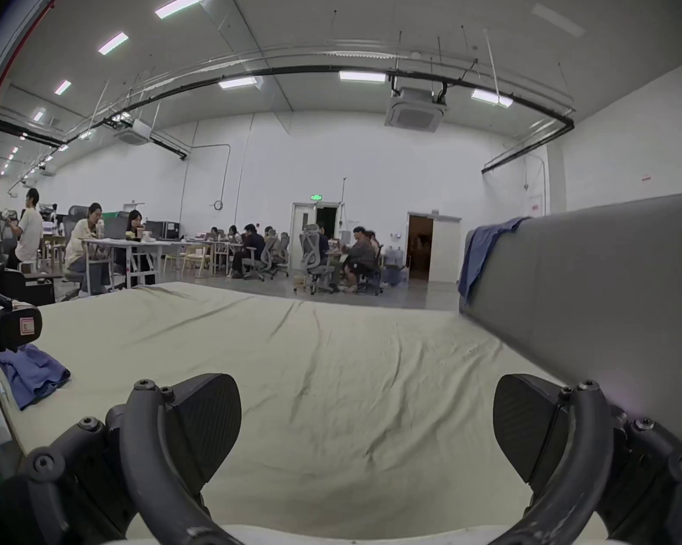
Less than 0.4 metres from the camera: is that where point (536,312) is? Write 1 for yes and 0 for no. 0
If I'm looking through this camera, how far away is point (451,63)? 3.49 metres
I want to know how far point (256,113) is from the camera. 7.09 metres
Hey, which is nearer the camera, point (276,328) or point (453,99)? point (276,328)
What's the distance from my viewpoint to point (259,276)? 5.02 metres
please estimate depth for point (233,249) 5.07 metres
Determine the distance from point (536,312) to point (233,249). 5.39 metres
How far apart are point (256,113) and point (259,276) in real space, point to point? 6.03 metres
